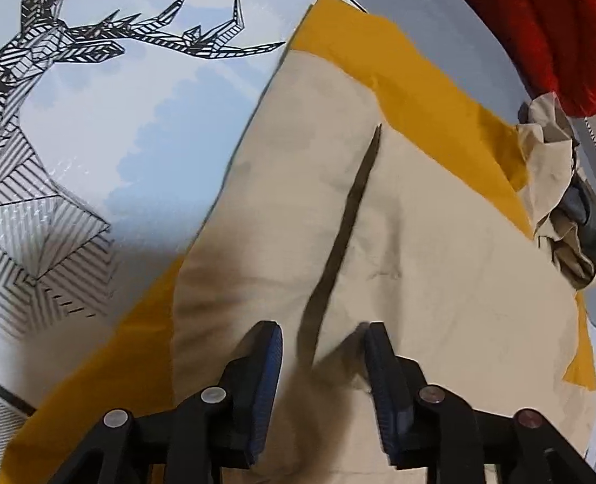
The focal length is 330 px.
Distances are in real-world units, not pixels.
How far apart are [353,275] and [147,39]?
146mm

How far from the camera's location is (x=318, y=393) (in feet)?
0.39

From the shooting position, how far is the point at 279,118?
13.4cm

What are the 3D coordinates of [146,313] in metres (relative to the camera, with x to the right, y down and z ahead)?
(-0.053, 0.024, 0.105)

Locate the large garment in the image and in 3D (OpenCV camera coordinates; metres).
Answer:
[436, 269], at (0.064, 0.013, 0.146)

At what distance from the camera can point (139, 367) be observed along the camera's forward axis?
96mm

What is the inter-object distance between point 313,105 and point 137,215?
0.09 m

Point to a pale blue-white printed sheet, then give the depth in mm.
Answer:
[74,134], 108 mm

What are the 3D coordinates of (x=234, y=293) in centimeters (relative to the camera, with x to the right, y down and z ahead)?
(-2.2, 1.7, 11.2)

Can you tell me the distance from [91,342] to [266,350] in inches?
2.65

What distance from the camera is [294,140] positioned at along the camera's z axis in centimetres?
13.3

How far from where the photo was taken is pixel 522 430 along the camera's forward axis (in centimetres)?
5.6

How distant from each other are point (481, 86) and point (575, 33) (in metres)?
0.23

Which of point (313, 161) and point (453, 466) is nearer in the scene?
point (453, 466)

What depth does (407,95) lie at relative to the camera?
6.82 inches

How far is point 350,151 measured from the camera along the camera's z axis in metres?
0.14

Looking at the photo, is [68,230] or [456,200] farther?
[456,200]

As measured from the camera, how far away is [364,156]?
0.14 m

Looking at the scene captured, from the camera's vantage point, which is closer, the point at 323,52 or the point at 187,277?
the point at 187,277
